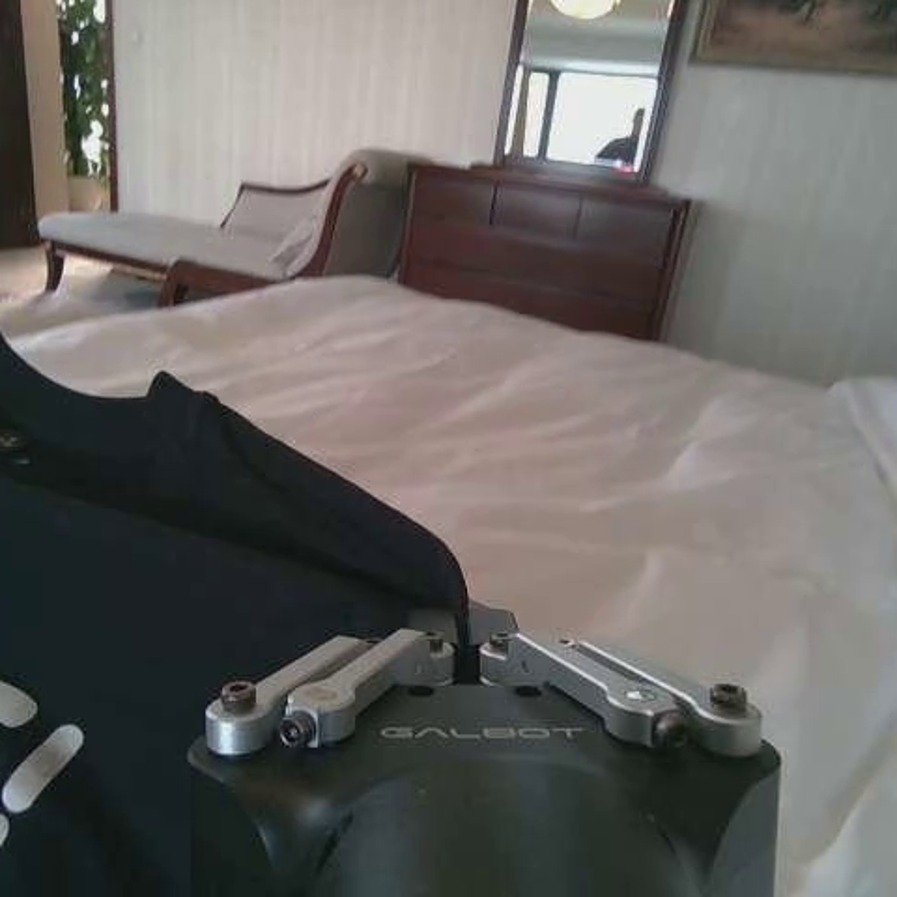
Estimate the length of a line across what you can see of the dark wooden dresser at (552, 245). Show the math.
Actual size ≈ 110.5 cm
Edges: (409, 219), (676, 269)
Size in pixels = √((676 − 409)² + (269 − 219)²) = 272 px
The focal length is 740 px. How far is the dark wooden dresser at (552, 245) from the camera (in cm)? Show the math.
Depth = focal length × actual size / size in pixels = 740 × 110.5 / 272 = 300.6 cm
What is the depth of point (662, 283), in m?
2.749
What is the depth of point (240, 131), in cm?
381.0
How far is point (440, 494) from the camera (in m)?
0.691
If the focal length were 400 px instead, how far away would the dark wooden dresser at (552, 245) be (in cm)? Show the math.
Depth = focal length × actual size / size in pixels = 400 × 110.5 / 272 = 162.5 cm
